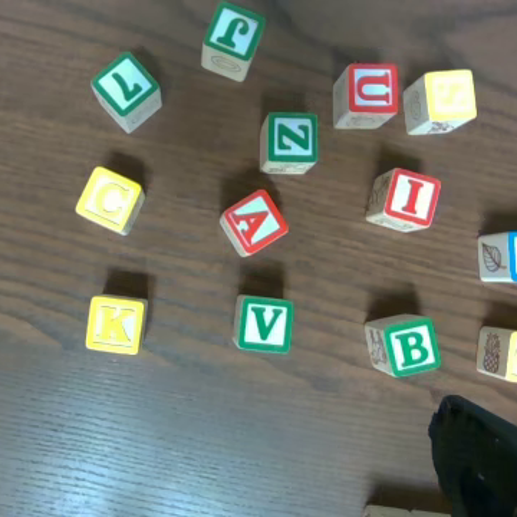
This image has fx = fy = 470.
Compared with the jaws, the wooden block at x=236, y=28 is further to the right in the image.
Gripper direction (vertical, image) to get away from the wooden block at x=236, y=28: down.
